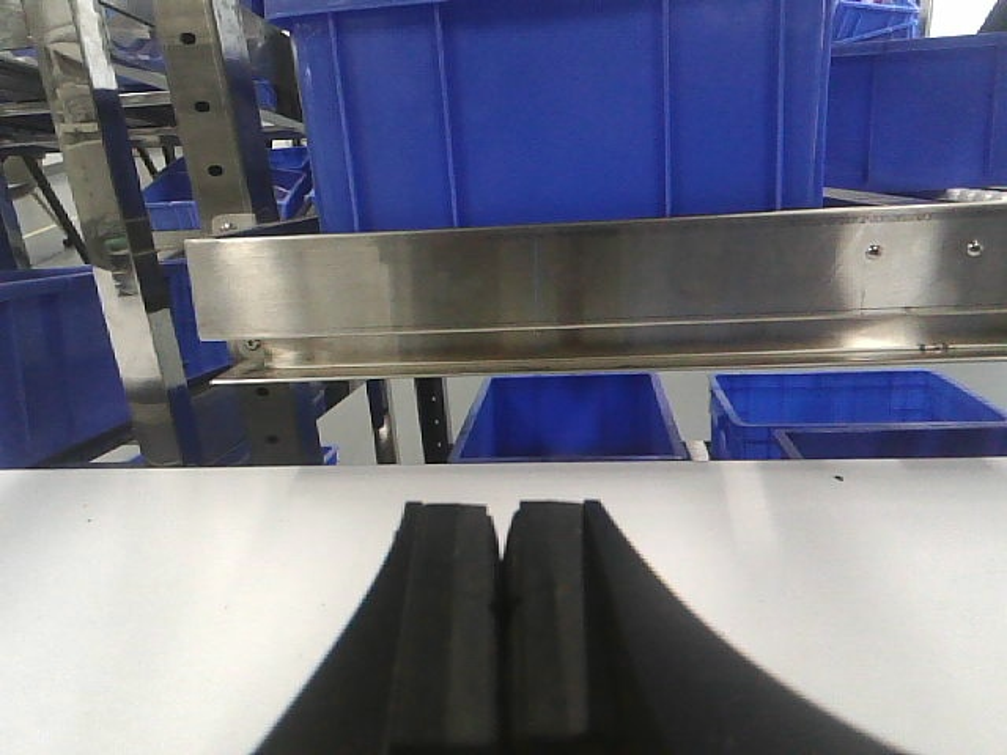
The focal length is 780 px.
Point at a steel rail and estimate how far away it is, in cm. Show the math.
Location: (597, 291)
Endpoints: (596, 222), (603, 369)
Size in the image = sqrt((603 - 596)^2 + (369 - 222)^2) = 147 px
Physical size: about 9.7 cm
Depth = focal length * physical size / size in the image = 780 * 9.7 / 147 = 51.5 cm
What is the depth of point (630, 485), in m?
0.524
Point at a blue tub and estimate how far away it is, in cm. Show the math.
Location: (549, 109)
Endpoints: (306, 116), (826, 116)
Size in the image = 826 - 306 = 520 px
Physical size: about 33.1 cm
Depth = focal length * physical size / size in the image = 780 * 33.1 / 520 = 49.6 cm
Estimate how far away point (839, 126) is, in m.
0.927
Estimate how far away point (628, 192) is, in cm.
49.7
